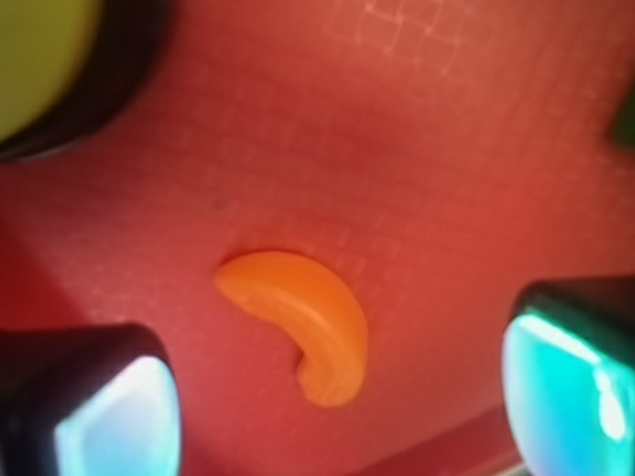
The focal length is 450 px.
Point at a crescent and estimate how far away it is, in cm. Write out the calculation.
Position in the image: (303, 321)
Edges: (253, 251), (362, 385)
Span in pixels = sqrt((362 - 253)^2 + (385 - 251)^2) = 173 px
True span: about 5.7 cm
Depth = focal length * true span / span in pixels = 450 * 5.7 / 173 = 14.8 cm
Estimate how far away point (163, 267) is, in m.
0.140
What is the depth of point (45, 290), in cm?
13.2
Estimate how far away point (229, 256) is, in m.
0.142
